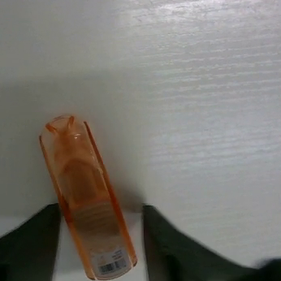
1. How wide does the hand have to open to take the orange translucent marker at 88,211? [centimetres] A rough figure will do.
2 centimetres
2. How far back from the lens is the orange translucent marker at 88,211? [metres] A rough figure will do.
0.12 metres
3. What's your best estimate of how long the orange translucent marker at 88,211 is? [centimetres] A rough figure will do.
7 centimetres
